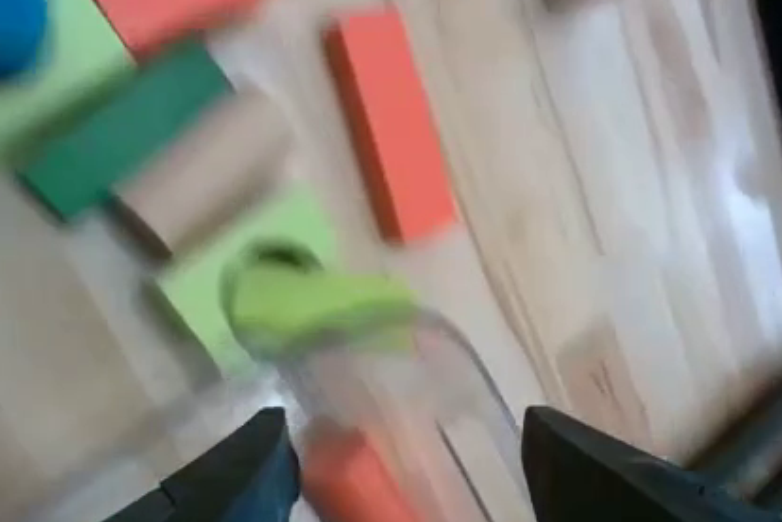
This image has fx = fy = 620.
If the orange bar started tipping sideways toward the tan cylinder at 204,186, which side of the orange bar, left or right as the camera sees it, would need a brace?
left
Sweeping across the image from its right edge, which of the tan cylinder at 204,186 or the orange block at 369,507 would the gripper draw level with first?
the orange block
